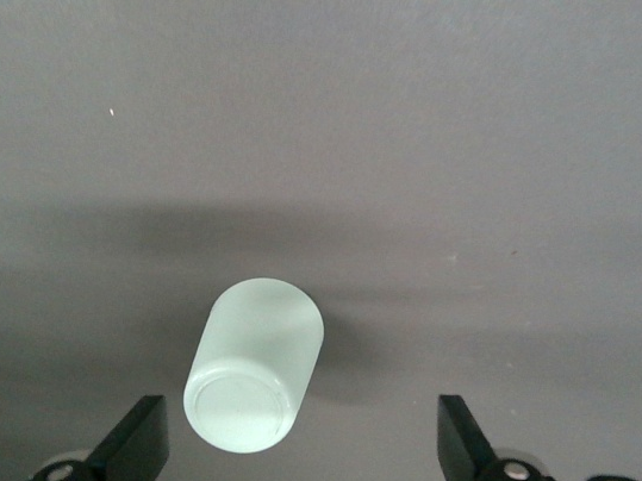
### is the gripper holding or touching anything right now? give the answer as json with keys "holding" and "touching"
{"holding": null, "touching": null}

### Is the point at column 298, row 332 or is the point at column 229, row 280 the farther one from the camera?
The point at column 229, row 280.

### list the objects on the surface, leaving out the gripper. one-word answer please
cup

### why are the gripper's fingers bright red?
they're not red, they're black

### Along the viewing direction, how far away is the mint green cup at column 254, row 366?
8.0 inches.

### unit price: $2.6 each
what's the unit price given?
the unit price is $2.6 each.

